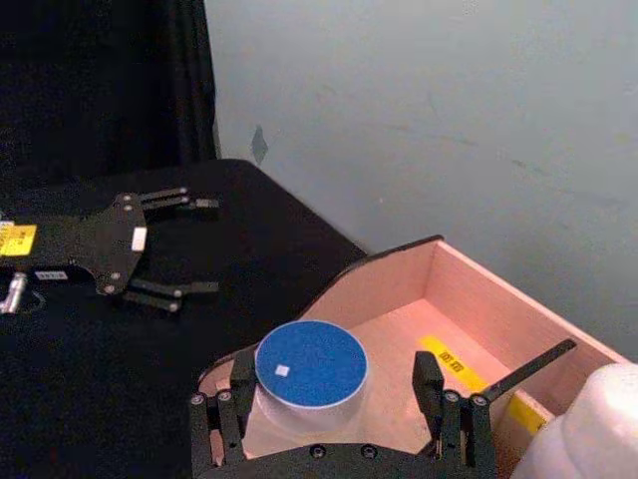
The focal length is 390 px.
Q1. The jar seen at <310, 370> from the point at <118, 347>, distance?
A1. 266 mm.

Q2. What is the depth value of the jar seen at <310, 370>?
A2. 176 mm.

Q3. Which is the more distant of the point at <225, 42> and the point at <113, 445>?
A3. The point at <225, 42>.

